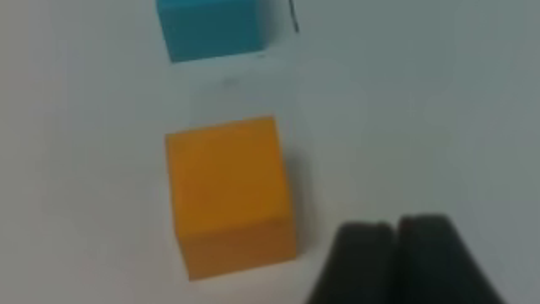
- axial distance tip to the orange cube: 19.7 centimeters.
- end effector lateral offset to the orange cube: Left by 4.3 centimeters.
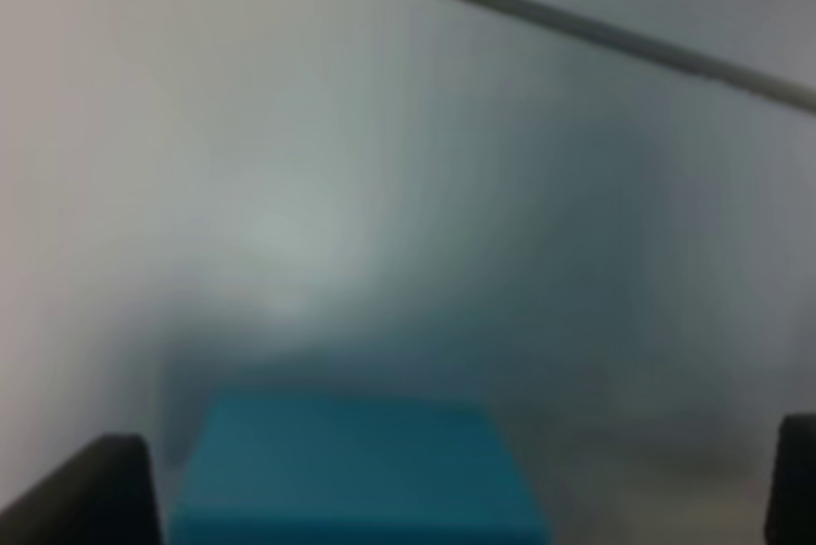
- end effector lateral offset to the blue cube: Left by 0.7 centimeters.
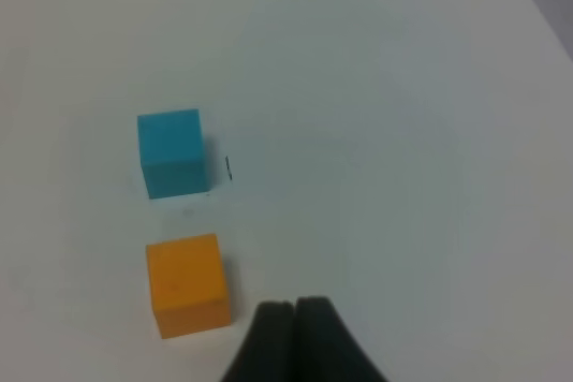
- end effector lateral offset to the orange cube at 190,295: Left by 4.3 centimeters.
